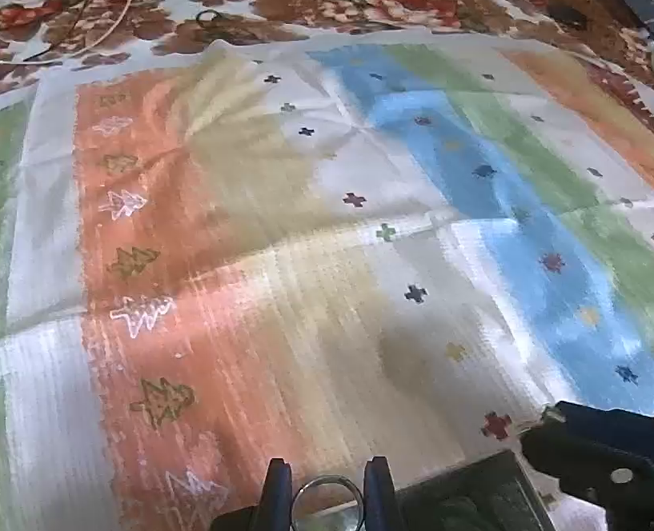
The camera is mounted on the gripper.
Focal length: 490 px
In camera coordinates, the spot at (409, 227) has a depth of 0.39 metres.
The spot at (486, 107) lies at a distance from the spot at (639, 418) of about 0.53 metres.
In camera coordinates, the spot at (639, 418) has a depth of 0.14 metres.
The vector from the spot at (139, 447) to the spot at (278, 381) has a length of 0.10 metres.
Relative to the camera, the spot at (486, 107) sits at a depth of 0.59 metres.
